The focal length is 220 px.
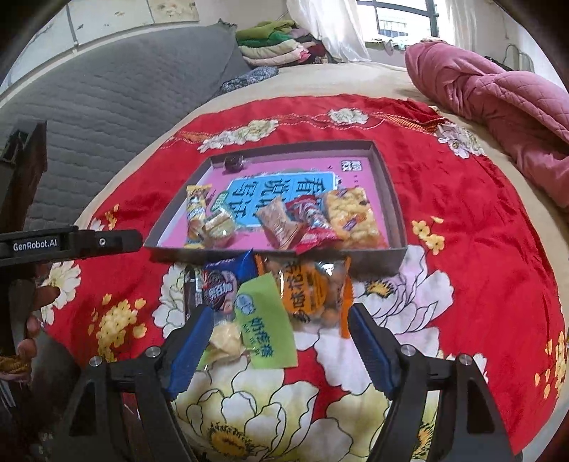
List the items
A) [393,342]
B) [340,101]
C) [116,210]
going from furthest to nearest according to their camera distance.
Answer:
[340,101] → [116,210] → [393,342]

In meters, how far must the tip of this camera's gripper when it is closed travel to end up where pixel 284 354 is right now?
0.055

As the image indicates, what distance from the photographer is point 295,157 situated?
350 millimetres

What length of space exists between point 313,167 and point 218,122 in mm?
428

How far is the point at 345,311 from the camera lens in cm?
17.3

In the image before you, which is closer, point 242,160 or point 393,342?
point 393,342

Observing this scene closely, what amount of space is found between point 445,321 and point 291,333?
13.3cm

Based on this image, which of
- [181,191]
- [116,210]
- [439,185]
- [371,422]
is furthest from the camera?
[116,210]

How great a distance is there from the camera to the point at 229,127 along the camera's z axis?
52.2cm

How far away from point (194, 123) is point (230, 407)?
2.527 ft

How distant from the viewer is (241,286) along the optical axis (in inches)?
6.71

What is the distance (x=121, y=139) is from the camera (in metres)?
0.564

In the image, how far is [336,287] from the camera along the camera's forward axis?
176 mm

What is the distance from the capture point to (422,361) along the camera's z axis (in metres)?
0.063

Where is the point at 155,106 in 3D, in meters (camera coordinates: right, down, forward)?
(-0.546, -0.615, 0.672)

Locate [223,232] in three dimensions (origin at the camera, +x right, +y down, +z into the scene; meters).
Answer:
(-0.065, -0.018, 0.236)

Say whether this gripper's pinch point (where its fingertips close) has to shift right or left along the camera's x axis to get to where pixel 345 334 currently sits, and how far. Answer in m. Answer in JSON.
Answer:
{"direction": "right", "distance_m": 0.051}

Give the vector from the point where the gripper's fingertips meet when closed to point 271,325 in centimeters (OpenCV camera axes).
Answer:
(-0.9, 2.5, 3.7)

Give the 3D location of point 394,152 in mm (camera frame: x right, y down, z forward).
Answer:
(192, -163, 310)

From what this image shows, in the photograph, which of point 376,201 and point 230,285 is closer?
point 230,285

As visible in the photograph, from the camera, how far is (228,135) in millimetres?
482

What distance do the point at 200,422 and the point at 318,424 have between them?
9.6 centimetres

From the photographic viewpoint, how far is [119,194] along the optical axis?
394 mm

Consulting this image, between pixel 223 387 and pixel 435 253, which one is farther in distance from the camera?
pixel 435 253

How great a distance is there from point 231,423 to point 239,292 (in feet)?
0.361

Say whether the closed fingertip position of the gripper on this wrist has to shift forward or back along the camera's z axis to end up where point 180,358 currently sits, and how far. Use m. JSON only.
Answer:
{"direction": "back", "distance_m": 0.057}

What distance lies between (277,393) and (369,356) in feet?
0.314
